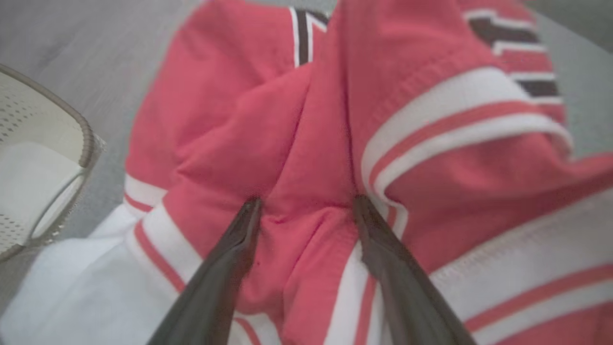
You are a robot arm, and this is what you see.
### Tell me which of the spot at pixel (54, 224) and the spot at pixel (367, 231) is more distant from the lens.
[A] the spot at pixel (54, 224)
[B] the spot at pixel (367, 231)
[A] the spot at pixel (54, 224)

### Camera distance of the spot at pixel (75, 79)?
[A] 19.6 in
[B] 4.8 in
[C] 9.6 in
[A] 19.6 in

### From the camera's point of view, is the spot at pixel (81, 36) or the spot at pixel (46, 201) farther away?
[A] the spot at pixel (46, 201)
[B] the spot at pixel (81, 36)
[B] the spot at pixel (81, 36)

